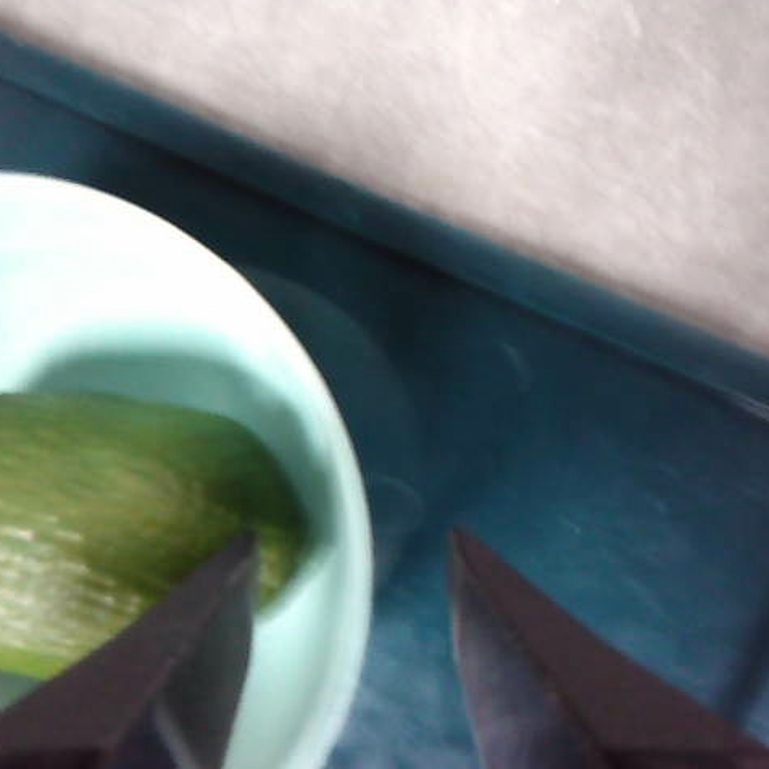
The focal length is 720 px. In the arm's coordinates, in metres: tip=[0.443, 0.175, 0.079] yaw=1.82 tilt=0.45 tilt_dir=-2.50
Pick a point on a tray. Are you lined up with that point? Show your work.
Tray: pixel (595, 463)
Where the gripper would land: (355, 554)
Error right in the image ≈ 0.046 m
Error up in the image ≈ 0.014 m
Image right, in the arm's axes = (cos(yaw), sin(yaw)) = (cos(1.82), sin(1.82)) = (-0.247, 0.969)
Image up, in the arm's axes = (-sin(yaw), cos(yaw)) = (-0.969, -0.247)
Move = error right × image right + error up × image up = 0.046 × (-0.247, 0.969) + 0.014 × (-0.969, -0.247) = (-0.025, 0.041) m
Target = tip + move = (0.443, 0.175) + (-0.025, 0.041) = (0.418, 0.216) m
Distance to move = √((-0.025)² + 0.041²) = 0.048 m
Lined up (within 0.02 m)? 0.048 ≥ 0.02, so no
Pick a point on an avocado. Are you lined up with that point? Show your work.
Avocado: pixel (49, 537)
Where the gripper would land: (355, 554)
Error right in the image ≈ -0.045 m
Error up in the image ≈ 0.004 m
Image right, in the arm's axes = (cos(yaw), sin(yaw)) = (cos(1.82), sin(1.82)) = (-0.247, 0.969)
Image up, in the arm's axes = (-sin(yaw), cos(yaw)) = (-0.969, -0.247)
Move = error right × image right + error up × image up = -0.045 × (-0.247, 0.969) + 0.004 × (-0.969, -0.247) = (0.007, -0.045) m
Target = tip + move = (0.443, 0.175) + (0.007, -0.045) = (0.450, 0.130) m
Distance to move = √(0.007² + (-0.045)²) = 0.046 m
Lined up (within 0.02 m)? 0.046 ≥ 0.02, so no
